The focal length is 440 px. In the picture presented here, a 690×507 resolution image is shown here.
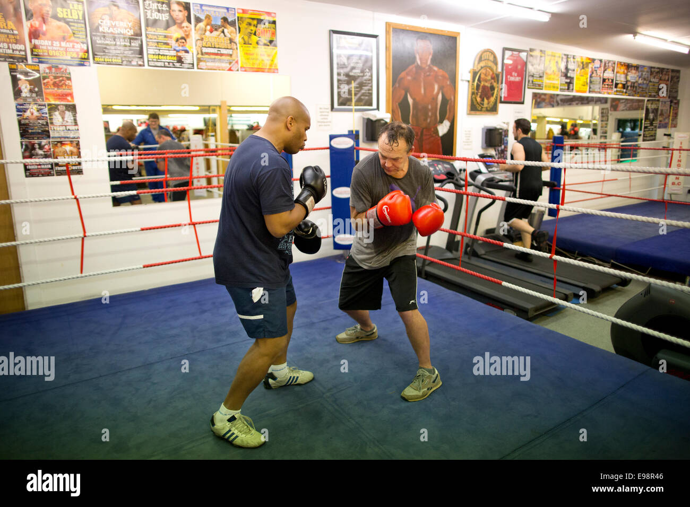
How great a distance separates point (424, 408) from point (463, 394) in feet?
0.74

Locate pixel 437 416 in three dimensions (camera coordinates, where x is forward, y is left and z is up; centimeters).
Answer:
(184, -39, -69)

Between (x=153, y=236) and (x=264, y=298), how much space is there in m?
2.43

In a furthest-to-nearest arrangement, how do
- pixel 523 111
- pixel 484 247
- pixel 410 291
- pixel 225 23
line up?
pixel 523 111 → pixel 484 247 → pixel 225 23 → pixel 410 291

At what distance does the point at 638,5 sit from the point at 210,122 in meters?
4.49

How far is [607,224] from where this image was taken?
577 centimetres

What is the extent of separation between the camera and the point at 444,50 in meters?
5.05

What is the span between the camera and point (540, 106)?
6320 mm

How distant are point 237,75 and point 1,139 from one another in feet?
5.89

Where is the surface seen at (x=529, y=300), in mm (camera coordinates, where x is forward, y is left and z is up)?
(3361, -1415, -364)

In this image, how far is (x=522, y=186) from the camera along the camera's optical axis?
4543 millimetres

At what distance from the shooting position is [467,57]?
17.3 ft

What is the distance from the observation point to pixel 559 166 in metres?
2.27

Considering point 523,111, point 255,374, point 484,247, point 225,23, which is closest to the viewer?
point 255,374

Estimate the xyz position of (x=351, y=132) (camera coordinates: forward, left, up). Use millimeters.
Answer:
(4195, -58, 1156)

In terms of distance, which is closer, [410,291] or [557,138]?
[410,291]

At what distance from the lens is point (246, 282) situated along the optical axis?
159 cm

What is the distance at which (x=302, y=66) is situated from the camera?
412 cm

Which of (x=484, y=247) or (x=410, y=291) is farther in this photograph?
(x=484, y=247)

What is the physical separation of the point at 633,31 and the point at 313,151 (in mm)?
4570

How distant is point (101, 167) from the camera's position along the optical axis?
3361 mm

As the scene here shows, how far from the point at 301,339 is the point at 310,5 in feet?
10.4

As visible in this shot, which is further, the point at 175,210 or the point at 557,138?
the point at 557,138
